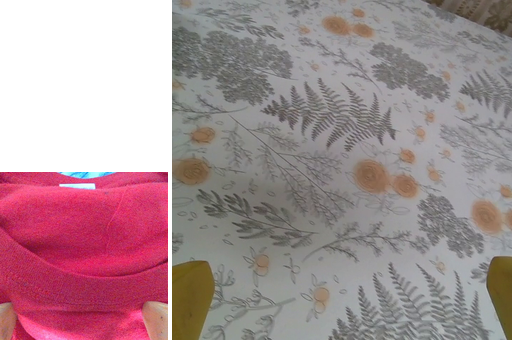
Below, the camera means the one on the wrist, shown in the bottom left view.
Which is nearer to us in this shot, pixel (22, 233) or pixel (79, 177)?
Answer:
pixel (22, 233)
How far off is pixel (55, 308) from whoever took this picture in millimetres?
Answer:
93mm
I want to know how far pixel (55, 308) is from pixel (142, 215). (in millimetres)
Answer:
96mm
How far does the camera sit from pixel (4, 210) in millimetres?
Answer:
93mm
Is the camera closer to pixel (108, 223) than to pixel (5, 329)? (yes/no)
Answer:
no
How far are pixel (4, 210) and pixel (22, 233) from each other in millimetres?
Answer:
20mm
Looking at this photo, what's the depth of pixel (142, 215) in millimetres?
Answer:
108mm
